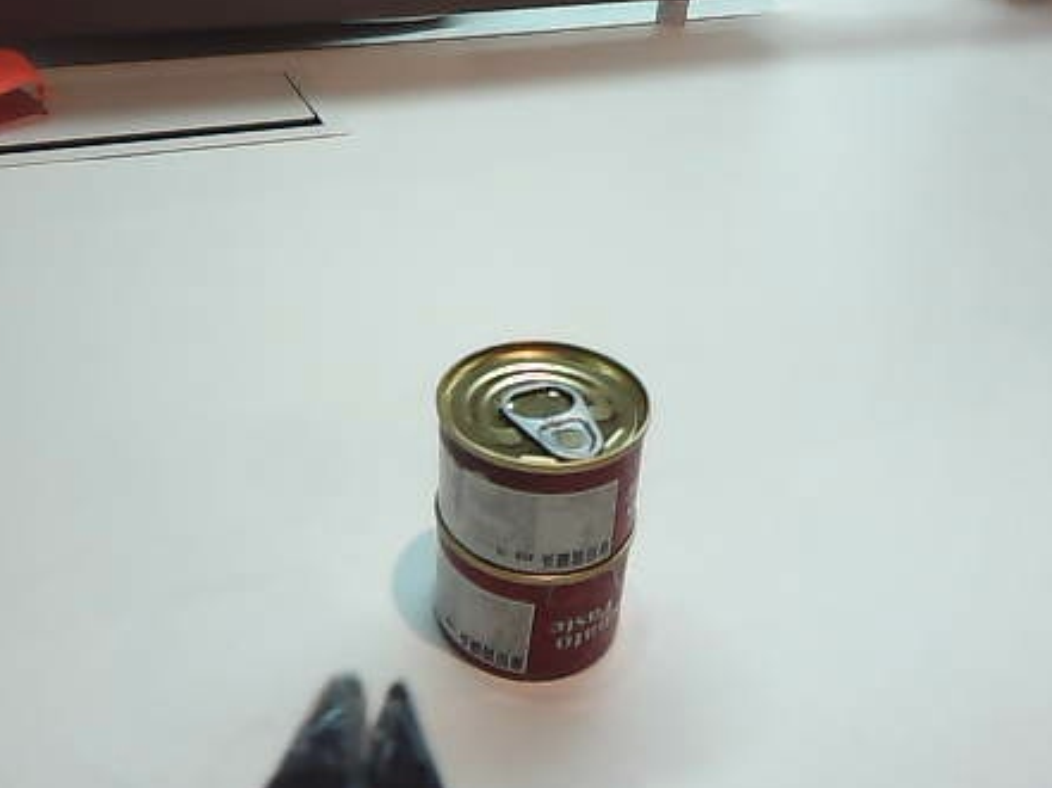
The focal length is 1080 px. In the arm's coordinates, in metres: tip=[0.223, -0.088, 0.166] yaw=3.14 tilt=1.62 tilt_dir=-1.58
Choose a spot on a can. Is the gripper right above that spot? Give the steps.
Can: pixel (542, 419)
Where the gripper would land: below the picture
Offset right in the picture ≈ 0.026 m
Offset up in the picture ≈ 0.156 m
Picture right, in the arm's axes = (cos(yaw), sin(yaw)) = (cos(3.14), sin(3.14)) = (-1.000, 0.002)
Picture up, in the arm's axes = (-sin(yaw), cos(yaw)) = (-0.002, -1.000)
Move = offset right × picture right + offset up × picture up = 0.026 × (-1.000, 0.002) + 0.156 × (-0.002, -1.000) = (-0.026, -0.156) m
Target = tip + move = (0.223, -0.088) + (-0.026, -0.156) = (0.197, -0.244) m
Length of the move = √((-0.026)² + (-0.156)²) = 0.158 m
Lined up (within 0.02 m)? 0.158 ≥ 0.02, so no
